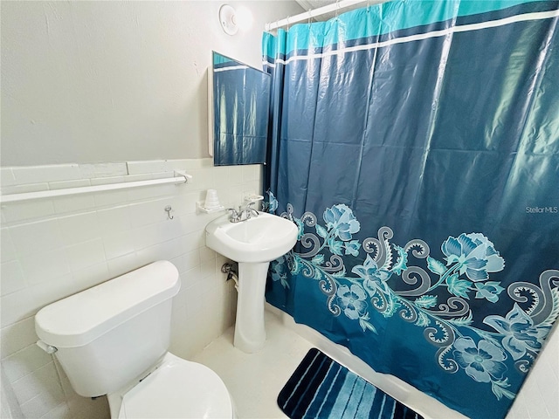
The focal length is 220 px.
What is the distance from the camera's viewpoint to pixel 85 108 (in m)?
0.75

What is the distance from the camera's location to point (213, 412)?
2.51 ft

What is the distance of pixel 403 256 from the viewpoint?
111 cm

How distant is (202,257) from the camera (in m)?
1.28

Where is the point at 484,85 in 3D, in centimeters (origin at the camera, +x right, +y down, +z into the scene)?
(79, -48, 86)

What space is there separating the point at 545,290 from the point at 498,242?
0.75 feet

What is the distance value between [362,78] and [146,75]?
97 cm

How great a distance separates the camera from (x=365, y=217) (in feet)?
3.93

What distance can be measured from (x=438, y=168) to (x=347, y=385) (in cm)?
132

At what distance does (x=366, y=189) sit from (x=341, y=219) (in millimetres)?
221

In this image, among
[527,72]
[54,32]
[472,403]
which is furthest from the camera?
[472,403]

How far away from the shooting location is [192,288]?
1276 millimetres

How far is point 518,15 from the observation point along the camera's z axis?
0.78 m

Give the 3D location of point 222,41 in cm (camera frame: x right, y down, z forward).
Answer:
(-28, -82, 109)

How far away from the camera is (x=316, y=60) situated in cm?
121

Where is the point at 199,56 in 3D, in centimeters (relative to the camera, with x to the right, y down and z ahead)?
(-37, -70, 102)

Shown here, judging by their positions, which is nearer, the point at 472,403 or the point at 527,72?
the point at 527,72

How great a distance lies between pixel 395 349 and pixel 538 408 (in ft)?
1.68

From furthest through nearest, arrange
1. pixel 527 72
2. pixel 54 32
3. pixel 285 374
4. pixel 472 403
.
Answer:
pixel 285 374 > pixel 472 403 > pixel 527 72 > pixel 54 32

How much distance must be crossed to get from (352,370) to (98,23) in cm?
208

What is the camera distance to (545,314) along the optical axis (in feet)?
2.86

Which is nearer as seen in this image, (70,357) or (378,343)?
(70,357)

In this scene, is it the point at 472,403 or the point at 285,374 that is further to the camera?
the point at 285,374
